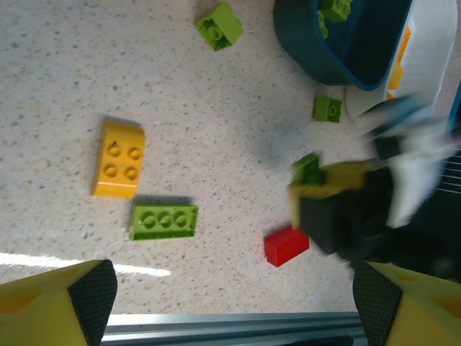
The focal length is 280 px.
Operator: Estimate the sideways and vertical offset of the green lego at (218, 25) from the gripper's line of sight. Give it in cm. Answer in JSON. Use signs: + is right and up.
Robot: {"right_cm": -1.5, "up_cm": 7.6}
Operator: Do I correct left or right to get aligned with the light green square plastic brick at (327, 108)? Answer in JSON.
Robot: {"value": "right"}
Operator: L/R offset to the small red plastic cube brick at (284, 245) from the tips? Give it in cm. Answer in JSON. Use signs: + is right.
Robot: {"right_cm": 6.2}
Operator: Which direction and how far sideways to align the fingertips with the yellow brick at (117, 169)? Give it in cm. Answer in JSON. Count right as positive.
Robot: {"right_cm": -9.2}
